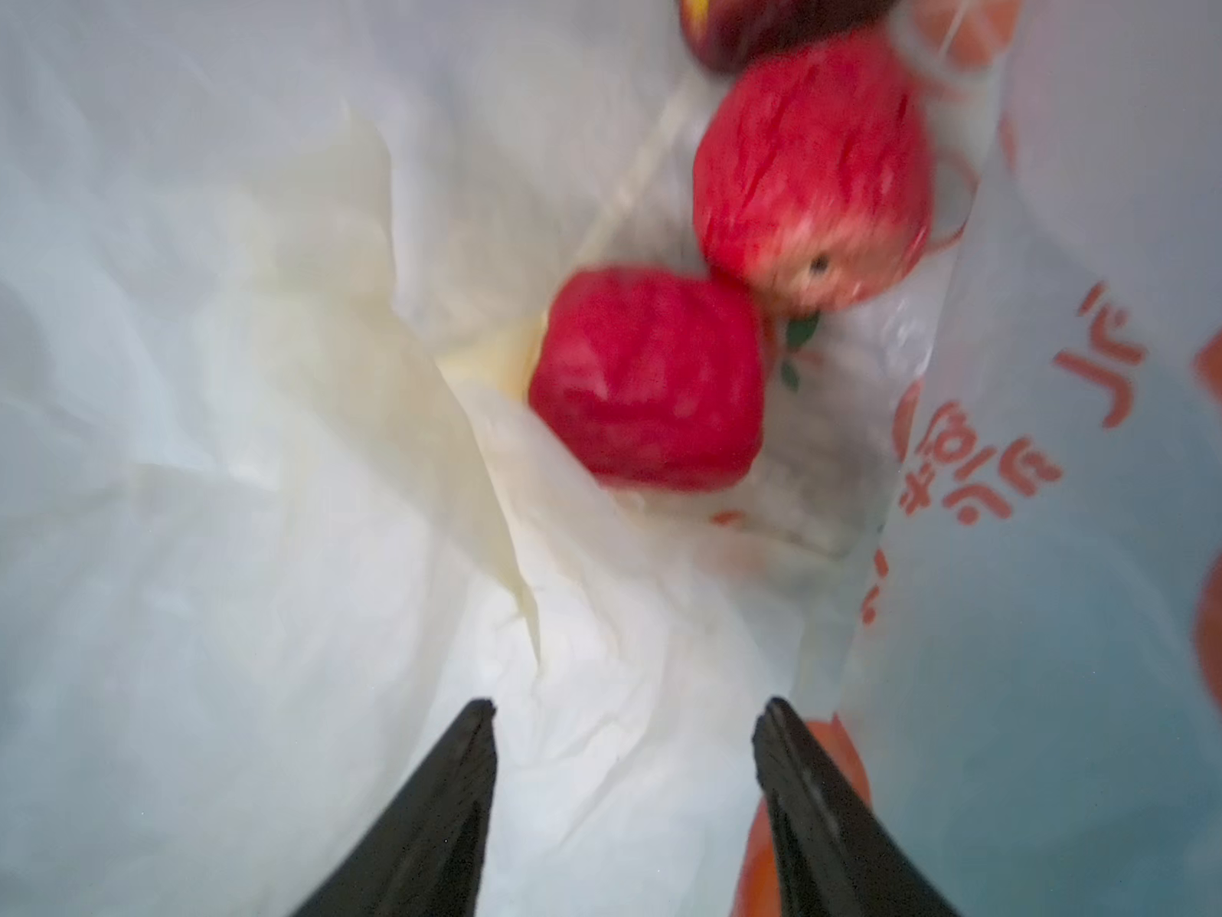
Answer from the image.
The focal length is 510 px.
<question>How wide is the bright red round apple near (647, 379), so I know how far to open the claw? (in centimetres) Number only.</question>
<answer>6.3</answer>
